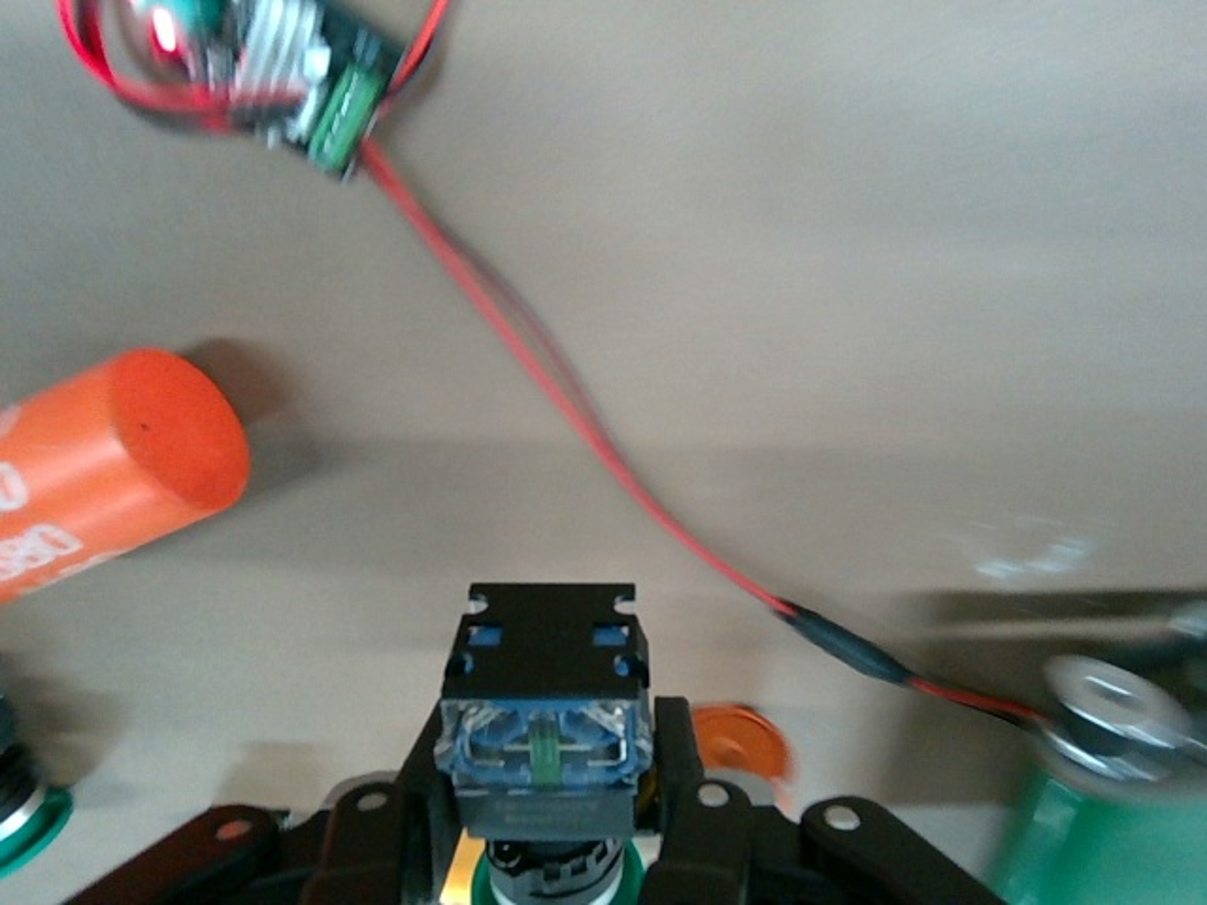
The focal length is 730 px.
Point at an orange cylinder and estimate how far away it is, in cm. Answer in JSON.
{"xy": [127, 451], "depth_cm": 17.0}
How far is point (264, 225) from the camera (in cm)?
18.7
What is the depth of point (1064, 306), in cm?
20.7
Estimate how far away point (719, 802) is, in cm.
11.4
